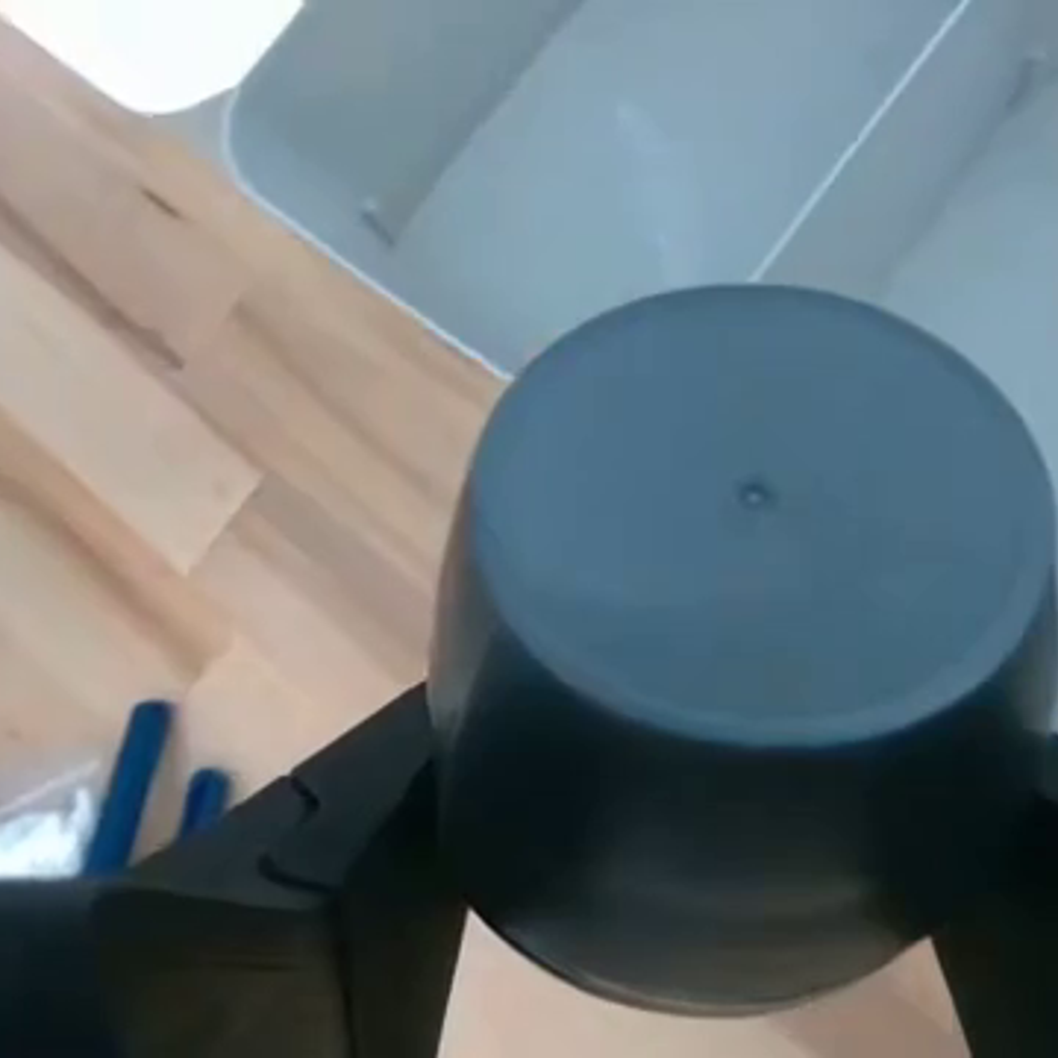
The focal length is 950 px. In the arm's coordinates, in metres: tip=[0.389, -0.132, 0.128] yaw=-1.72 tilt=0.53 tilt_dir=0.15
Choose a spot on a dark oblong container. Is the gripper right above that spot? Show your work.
Dark oblong container: at (747, 630)
Where the gripper would land: (707, 683)
Error right in the picture ≈ 0.006 m
Error up in the picture ≈ 0.005 m
Picture right, in the arm's axes = (cos(yaw), sin(yaw)) = (cos(-1.72), sin(-1.72)) = (-0.149, -0.989)
Picture up, in the arm's axes = (-sin(yaw), cos(yaw)) = (0.989, -0.149)
Move = error right · picture right + error up · picture up = 0.006 · (-0.149, -0.989) + 0.005 · (0.989, -0.149) = (0.004, -0.007) m
Goal = tip + move = (0.389, -0.132) + (0.004, -0.007) = (0.393, -0.139) m
Length of the move = √(0.004² + (-0.007)²) = 0.008 m
Lined up (within 0.02 m)? 0.008 < 0.02, so yes
